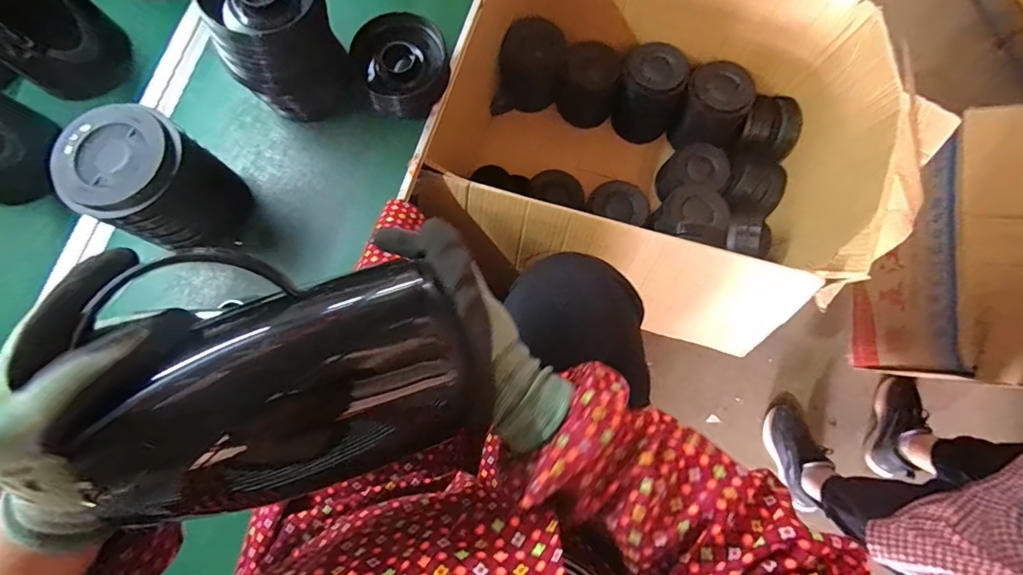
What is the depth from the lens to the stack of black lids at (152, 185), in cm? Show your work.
Opposite edges: (57, 138), (250, 217)
Real size across the line of sight ≈ 23.4 cm
Size in pixels = √((250 − 57)² + (217 − 138)²) = 209 px
Focal length ≈ 460 px
Depth = focal length × real size / size in pixels = 460 × 23.4 / 209 = 51.5 cm
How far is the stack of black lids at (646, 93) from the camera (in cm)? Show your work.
Opposite edges: (661, 42), (637, 144)
Real size across the line of sight ≈ 22.2 cm
Size in pixels = √((661 − 637)² + (144 − 42)²) = 105 px
Depth = focal length × real size / size in pixels = 460 × 22.2 / 105 = 97.3 cm
